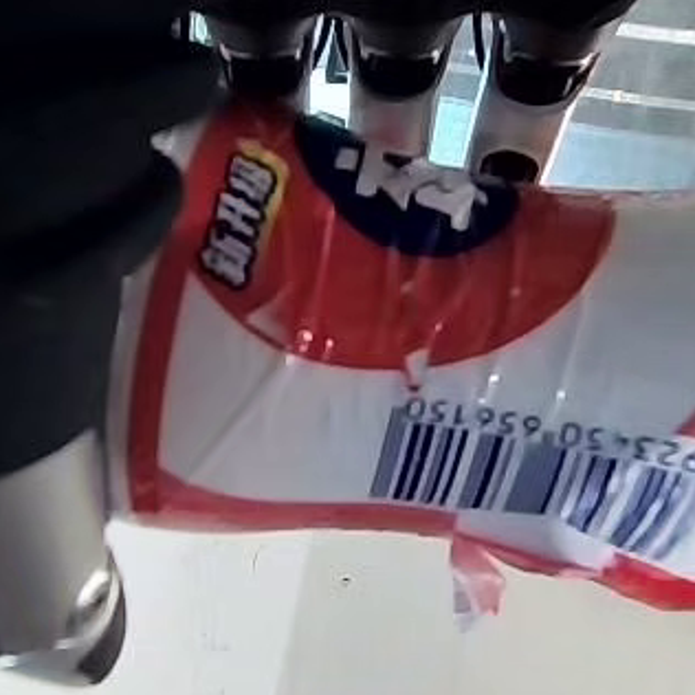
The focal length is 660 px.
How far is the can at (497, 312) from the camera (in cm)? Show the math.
True size ≈ 5.2 cm
Edge pixels: (460, 541), (518, 187)
Size in the image = √((518 - 460)² + (541 - 187)²) = 359 px
Distance = focal length × true size / size in the image = 660 × 5.2 / 359 = 9.6 cm
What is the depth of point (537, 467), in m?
0.092
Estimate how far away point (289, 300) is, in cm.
8.7
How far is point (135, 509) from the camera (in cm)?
9.0
